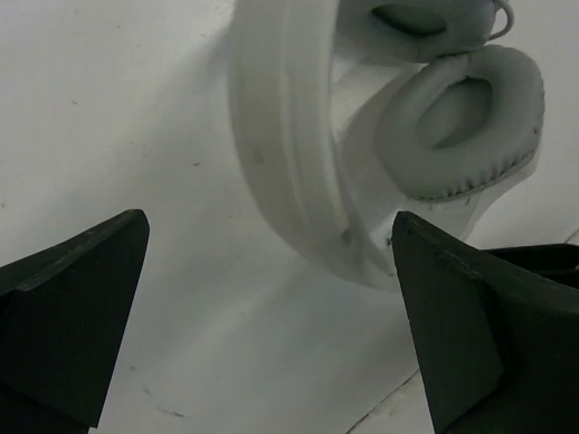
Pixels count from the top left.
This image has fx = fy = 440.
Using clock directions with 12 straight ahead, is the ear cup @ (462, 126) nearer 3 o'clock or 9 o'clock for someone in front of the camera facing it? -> 9 o'clock.
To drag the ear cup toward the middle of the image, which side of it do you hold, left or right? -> Left.
